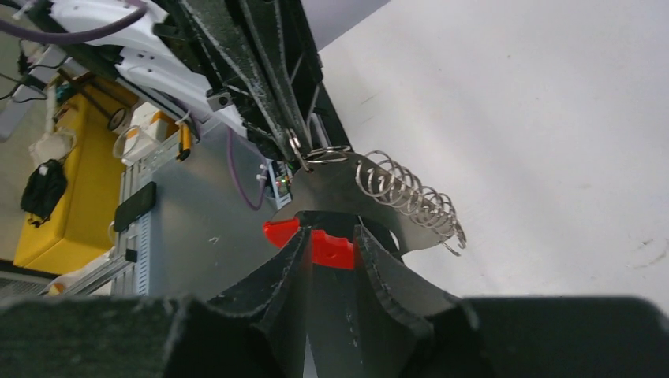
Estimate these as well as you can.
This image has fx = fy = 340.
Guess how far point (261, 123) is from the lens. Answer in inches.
About 8 in.
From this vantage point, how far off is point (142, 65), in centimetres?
About 46 cm.
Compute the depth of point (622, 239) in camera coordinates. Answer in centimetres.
About 35 cm.
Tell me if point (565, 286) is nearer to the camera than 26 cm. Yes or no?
No.
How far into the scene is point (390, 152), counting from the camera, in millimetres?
About 533 mm.
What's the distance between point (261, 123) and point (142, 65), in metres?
About 0.37 m.
